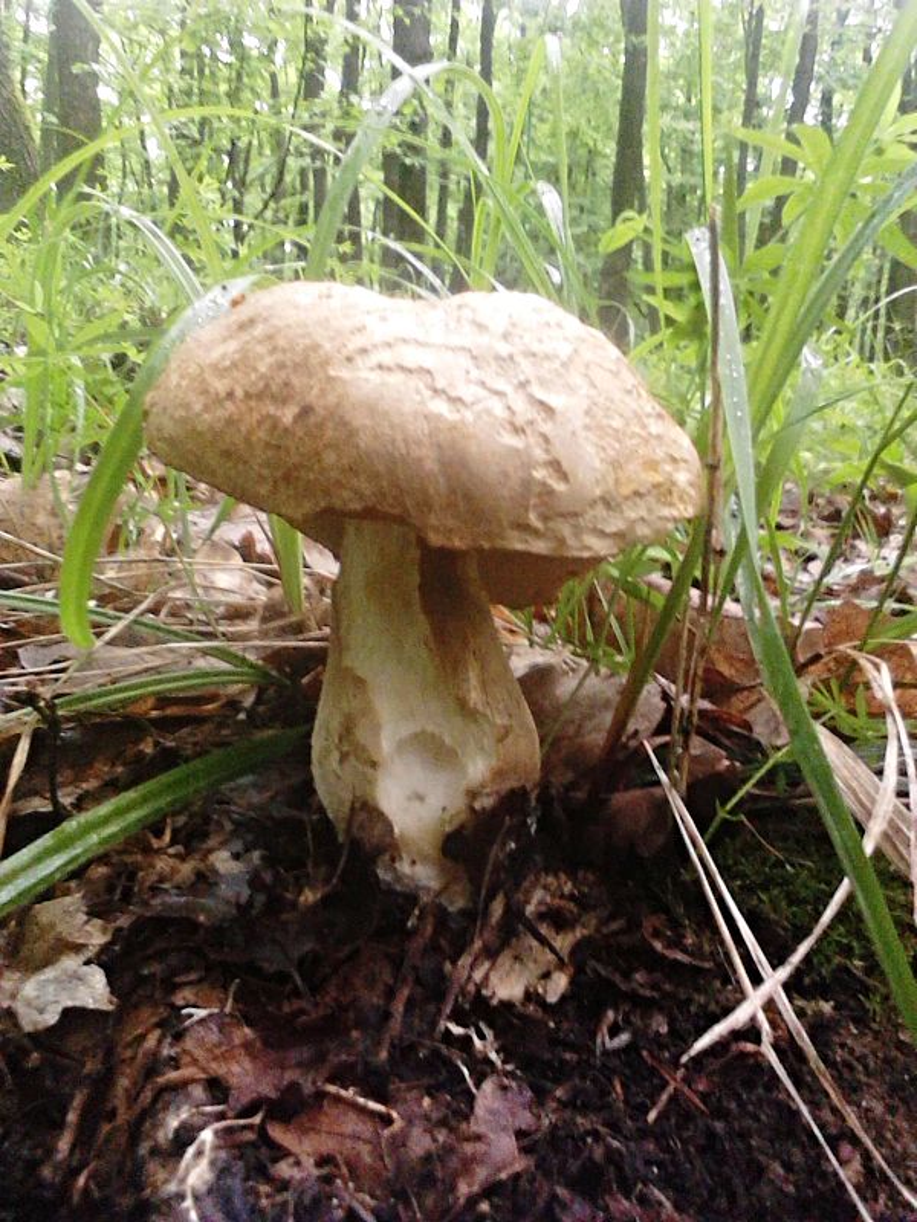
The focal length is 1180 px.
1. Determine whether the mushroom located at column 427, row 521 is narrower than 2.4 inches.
No.
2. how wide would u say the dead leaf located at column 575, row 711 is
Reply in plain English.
Around 1.3 inches, I'd say.
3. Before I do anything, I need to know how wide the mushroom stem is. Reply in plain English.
About 1.8 inches, judging by the image.
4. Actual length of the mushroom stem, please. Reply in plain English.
Around 3.1 inches, longest side.
